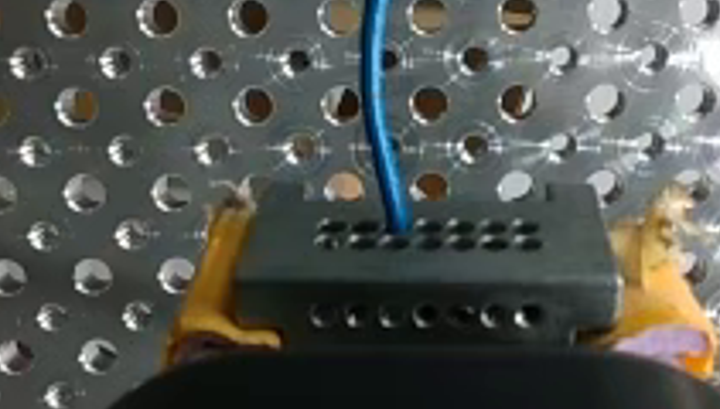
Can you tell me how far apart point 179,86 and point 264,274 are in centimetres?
12.6

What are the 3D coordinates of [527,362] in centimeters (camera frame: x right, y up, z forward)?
(1.4, -1.3, 8.6)

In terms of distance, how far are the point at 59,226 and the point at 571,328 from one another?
0.16 m

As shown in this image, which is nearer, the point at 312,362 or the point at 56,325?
the point at 312,362

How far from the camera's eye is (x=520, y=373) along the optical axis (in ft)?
0.28

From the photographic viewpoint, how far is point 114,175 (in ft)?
0.79

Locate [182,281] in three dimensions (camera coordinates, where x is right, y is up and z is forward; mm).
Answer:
(-42, -18, 248)

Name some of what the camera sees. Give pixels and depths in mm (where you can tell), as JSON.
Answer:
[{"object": "blue cable", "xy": [377, 22]}, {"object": "connector", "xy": [414, 267], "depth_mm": 115}]

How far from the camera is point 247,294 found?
115 mm

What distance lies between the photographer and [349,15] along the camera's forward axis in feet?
0.75

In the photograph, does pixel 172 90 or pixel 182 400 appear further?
pixel 172 90

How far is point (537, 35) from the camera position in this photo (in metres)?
0.23

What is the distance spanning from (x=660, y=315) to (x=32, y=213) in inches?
6.69

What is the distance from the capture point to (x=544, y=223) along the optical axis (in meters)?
0.12

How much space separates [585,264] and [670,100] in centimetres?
12.6

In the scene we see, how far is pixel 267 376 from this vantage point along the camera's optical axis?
8.6 cm

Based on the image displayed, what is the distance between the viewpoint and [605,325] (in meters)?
0.11
